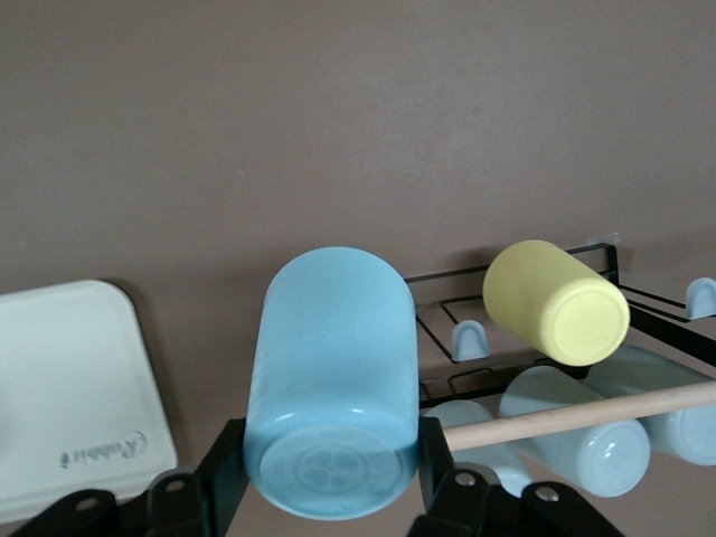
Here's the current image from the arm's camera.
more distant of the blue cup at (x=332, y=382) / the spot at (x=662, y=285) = spot at (x=662, y=285)
